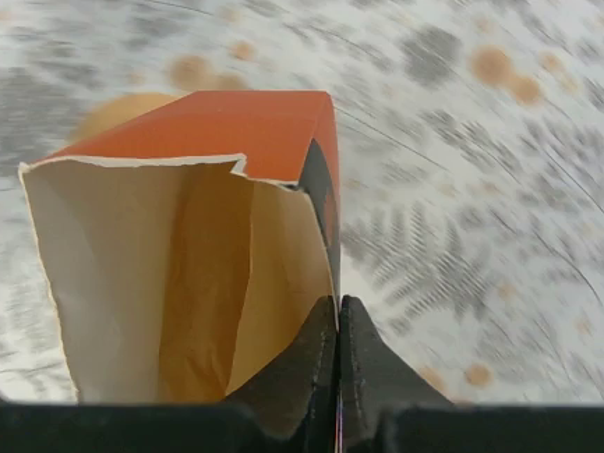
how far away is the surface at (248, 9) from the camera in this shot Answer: 55.4 centimetres
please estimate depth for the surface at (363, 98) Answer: 53.3 centimetres
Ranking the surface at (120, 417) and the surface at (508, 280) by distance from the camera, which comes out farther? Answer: the surface at (508, 280)
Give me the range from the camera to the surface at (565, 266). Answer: 49.6 centimetres
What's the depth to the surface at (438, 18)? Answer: 53.9 centimetres
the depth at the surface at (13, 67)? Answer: 56.1 centimetres
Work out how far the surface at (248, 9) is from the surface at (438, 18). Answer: 18.9 centimetres
